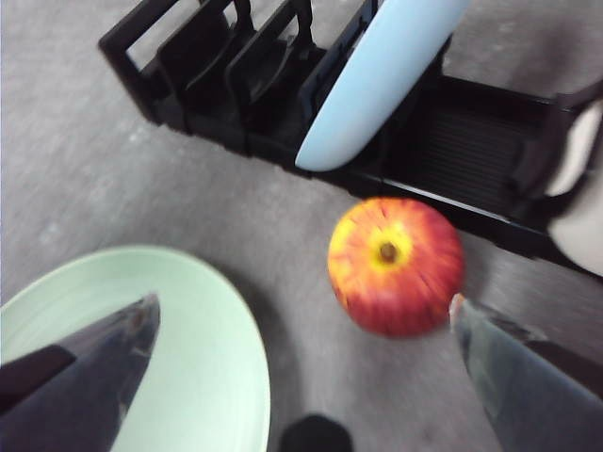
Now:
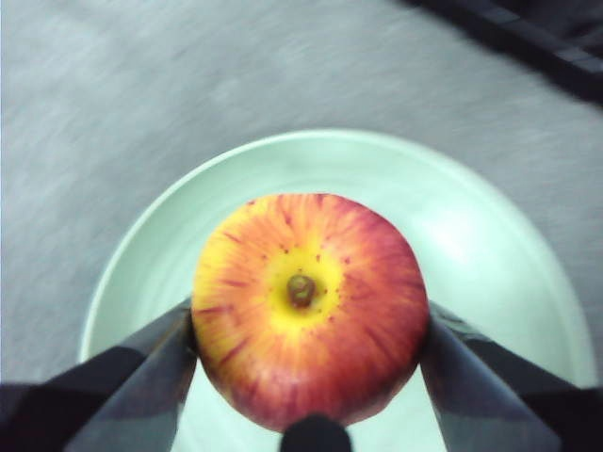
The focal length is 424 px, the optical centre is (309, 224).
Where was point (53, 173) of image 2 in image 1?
out of view
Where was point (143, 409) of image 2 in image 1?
on the gripper
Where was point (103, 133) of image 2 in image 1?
out of view
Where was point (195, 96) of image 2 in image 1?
[32, 245]
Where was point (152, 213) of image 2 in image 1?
out of view
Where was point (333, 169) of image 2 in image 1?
[129, 276]
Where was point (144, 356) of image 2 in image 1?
on the gripper
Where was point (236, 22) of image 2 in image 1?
[65, 180]
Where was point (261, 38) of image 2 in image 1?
[83, 188]
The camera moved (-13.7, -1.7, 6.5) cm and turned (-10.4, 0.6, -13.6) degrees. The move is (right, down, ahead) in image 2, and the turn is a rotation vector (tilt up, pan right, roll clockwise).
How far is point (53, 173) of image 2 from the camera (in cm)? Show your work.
Match in image 1: out of view, so can't triangulate
Estimated depth ≈ 23.0 cm
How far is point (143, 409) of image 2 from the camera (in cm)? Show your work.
Match in image 1: it moves with the camera, so can't triangulate
Estimated depth ≈ 9.0 cm
